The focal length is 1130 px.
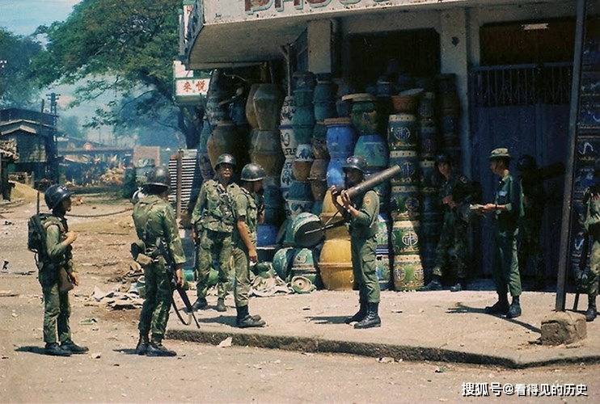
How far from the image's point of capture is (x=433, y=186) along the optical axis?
46.8ft

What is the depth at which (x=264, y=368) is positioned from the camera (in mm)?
9812

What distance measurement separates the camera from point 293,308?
504 inches

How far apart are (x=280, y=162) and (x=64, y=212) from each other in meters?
8.10

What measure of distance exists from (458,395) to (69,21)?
50.1 metres

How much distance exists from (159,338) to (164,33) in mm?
38969

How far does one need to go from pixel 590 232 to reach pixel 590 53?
341cm

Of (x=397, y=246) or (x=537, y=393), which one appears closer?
(x=537, y=393)

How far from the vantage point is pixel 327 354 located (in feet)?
34.6

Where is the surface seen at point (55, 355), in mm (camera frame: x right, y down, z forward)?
(-2262, 1417, 10414)

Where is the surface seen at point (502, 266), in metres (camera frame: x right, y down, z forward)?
(2.03, 0.64, 11.26)

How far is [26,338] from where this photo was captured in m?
11.8

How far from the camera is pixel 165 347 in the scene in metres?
11.0

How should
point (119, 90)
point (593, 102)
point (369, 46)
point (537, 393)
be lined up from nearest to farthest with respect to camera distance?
point (537, 393), point (593, 102), point (369, 46), point (119, 90)

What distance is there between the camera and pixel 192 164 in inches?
1083

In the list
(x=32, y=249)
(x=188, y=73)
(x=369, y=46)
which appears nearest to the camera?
(x=32, y=249)

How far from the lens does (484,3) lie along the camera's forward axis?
46.4 feet

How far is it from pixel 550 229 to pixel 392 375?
5.39 m

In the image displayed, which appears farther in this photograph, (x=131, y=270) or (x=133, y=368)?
(x=131, y=270)

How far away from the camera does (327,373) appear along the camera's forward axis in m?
9.48

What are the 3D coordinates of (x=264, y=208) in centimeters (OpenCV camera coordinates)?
(-54, 9, 1731)

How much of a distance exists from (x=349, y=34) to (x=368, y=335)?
6.24 metres

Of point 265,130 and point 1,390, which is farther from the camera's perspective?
point 265,130
